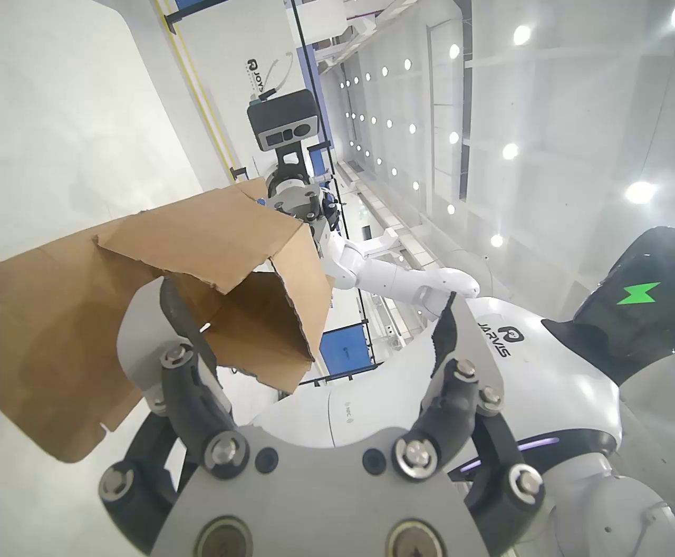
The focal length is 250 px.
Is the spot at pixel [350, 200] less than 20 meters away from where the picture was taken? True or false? true
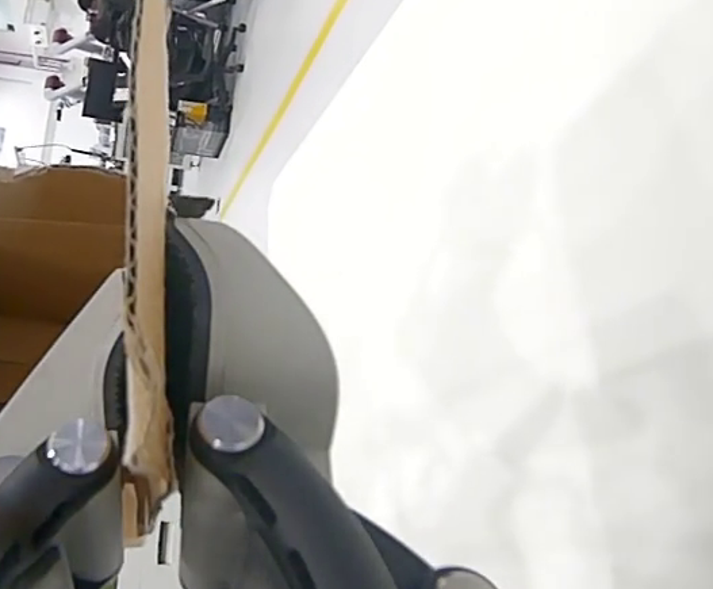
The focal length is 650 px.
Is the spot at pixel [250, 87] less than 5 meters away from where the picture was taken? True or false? true
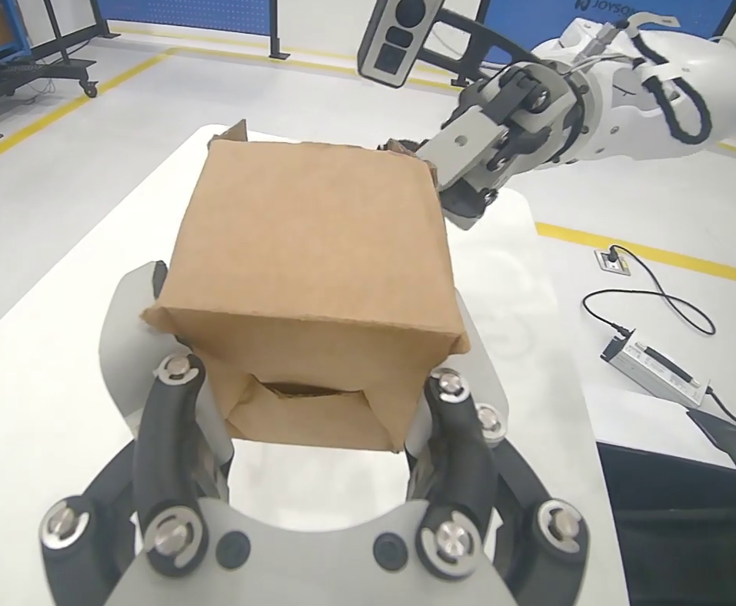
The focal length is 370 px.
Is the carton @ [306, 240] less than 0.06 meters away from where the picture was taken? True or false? false
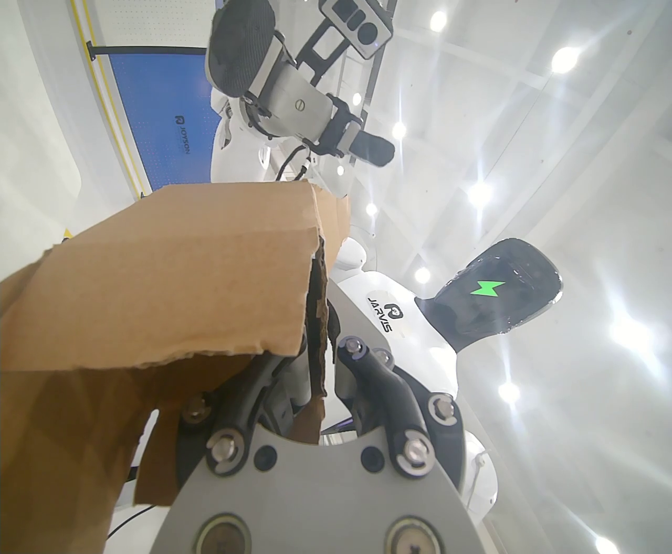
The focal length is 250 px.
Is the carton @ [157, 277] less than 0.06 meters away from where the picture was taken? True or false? false
